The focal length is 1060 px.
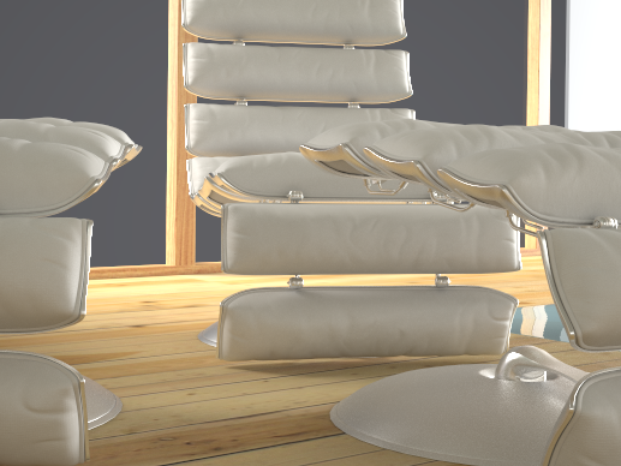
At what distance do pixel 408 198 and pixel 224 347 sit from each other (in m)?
0.45

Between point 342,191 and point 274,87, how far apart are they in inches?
25.0

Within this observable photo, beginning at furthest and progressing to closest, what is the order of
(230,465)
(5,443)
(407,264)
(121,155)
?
(407,264) → (121,155) → (230,465) → (5,443)

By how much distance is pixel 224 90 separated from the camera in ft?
8.31

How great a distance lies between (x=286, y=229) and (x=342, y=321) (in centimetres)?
20

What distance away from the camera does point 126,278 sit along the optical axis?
356cm

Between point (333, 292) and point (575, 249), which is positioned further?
point (333, 292)

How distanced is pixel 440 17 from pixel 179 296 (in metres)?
1.97

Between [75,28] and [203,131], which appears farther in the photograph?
[75,28]

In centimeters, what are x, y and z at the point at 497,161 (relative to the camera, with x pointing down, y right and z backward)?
(-8, 21, -122)

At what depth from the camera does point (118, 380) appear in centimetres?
182

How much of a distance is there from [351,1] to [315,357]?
3.44ft

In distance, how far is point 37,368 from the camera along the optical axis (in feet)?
3.96

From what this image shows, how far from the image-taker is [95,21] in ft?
11.4

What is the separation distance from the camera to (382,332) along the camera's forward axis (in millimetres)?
1953

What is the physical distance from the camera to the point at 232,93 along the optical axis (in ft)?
8.36

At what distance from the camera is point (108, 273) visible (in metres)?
3.53

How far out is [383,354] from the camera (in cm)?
198

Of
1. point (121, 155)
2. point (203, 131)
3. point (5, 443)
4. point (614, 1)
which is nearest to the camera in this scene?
point (5, 443)

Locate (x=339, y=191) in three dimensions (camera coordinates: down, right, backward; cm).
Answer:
(-8, 5, -199)

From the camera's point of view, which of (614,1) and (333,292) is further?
(614,1)

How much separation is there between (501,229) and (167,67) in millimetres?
1959

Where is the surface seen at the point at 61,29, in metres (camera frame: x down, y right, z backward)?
(-0.66, -0.80, -3.40)
